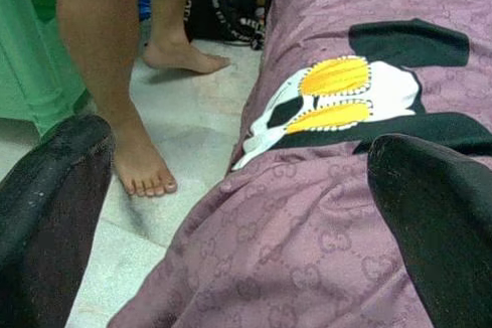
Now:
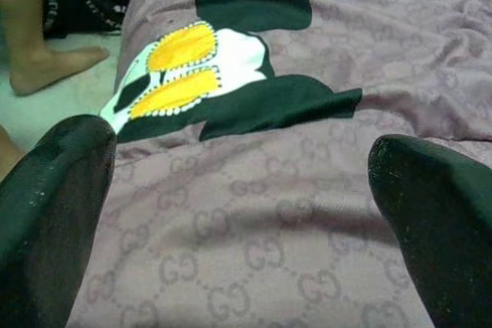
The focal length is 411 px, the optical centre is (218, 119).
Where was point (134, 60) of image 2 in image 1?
[286, 82]
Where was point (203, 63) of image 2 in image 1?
[357, 95]
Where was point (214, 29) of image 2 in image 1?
[368, 61]
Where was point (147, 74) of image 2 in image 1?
[300, 97]
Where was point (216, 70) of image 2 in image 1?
[372, 101]
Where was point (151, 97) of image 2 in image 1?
[306, 118]
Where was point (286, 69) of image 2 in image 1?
[438, 109]
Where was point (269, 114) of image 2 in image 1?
hidden
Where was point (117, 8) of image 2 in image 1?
[242, 20]
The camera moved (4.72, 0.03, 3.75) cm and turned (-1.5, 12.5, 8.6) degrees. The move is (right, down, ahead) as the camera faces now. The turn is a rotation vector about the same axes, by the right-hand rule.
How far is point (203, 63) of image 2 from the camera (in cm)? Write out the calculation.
In image 1: (357, 95)
Lens distortion: small
With the camera's turn undone = (357, 95) rotated by (1.5, -12.5, -8.6) degrees = (257, 72)
Parallax in x = 257 - 203 = 54 px
Pixels from centre = 257 - 218 = 39 px
Depth = (focal length * move right - pixels from centre * move ahead) / parallax = (411 * 4.72 - 39 * 3.75) / 54 = (1939.92 - 146.25) / 54 = 1793.67 / 54 = 33.2 cm
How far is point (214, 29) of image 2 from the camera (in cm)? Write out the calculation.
In image 1: (368, 61)
Lens distortion: small
With the camera's turn undone = (368, 61) rotated by (1.5, -12.5, -8.6) degrees = (263, 39)
Parallax in x = 263 - 214 = 49 px
Pixels from centre = 263 - 218 = 45 px
Depth = (focal length * move right - pixels from centre * move ahead) / parallax = (411 * 4.72 - 45 * 3.75) / 49 = (1939.92 - 168.75) / 49 = 1771.17 / 49 = 36.1 cm
